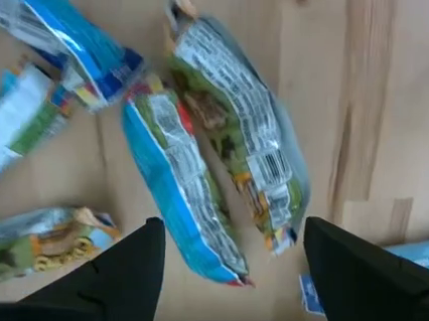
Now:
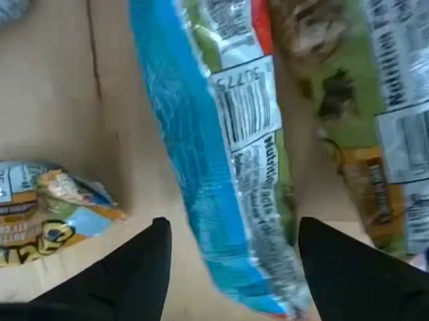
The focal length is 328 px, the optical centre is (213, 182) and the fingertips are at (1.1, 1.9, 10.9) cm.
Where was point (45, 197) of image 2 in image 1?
[76, 223]
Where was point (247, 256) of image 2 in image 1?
[202, 242]
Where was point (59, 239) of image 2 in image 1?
[84, 248]
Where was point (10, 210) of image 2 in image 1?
[53, 234]
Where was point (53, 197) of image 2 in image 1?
[81, 223]
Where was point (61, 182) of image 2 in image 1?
[85, 214]
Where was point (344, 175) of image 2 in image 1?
[239, 189]
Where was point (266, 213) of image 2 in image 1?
[210, 217]
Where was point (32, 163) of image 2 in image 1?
[63, 206]
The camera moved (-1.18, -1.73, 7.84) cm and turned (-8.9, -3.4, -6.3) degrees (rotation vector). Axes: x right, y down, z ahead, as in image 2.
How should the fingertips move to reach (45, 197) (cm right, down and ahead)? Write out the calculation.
Match in image 1: (76, 223)
Lens distortion: small
Without the rotation = (76, 223) rotated by (8.9, 3.4, 6.3) degrees = (98, 158)
Parallax in x = 98 - 45 = 53 px
Pixels from centre = 98 - 213 = -115 px
Depth = (focal length * move right - pixels from centre * move ahead) / parallax = (328 * (-1.18) - (-115) * 7.84) / 53 = (-387.04 - (-901.6)) / 53 = 514.56 / 53 = 9.7 cm
Right of the camera = (x - centre x) * depth / focal length = (45 - 213) * 9.7 / 328 = -5.0 cm
Down from the camera = (y - centre y) * depth / focal length = (197 - 182) * 9.7 / 328 = 0.4 cm
Offset = (right, down, depth) - fingertips = (-5.0, 0.4, 9.7) - (1.1, 1.9, 10.9) = (-6.1, -1.5, -1.2) cm
If I closed now, would that point be between the fingertips? no
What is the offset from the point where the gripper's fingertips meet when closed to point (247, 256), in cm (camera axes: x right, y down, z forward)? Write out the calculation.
Match in image 1: (202, 242)
Lens distortion: small
Without the rotation = (202, 242) rotated by (8.9, 3.4, 6.3) degrees = (218, 190)
Parallax in y = 190 - 256 = -66 px
Pixels from centre = 190 - 182 = 8 px
Depth = (focal length * move down - pixels from centre * move ahead) / parallax = (328 * (-1.73) - 8 * 7.84) / (-66) = (-567.44 - 62.72) / (-66) = -630.16 / (-66) = 9.5 cm
Right of the camera = (x - centre x) * depth / focal length = (247 - 213) * 9.5 / 328 = 1.0 cm
Down from the camera = (y - centre y) * depth / focal length = (256 - 182) * 9.5 / 328 = 2.1 cm
Offset = (right, down, depth) - fingertips = (1.0, 2.1, 9.5) - (1.1, 1.9, 10.9) = (-0.1, 0.2, -1.4) cm
If I closed now, would that point be between the fingertips? yes
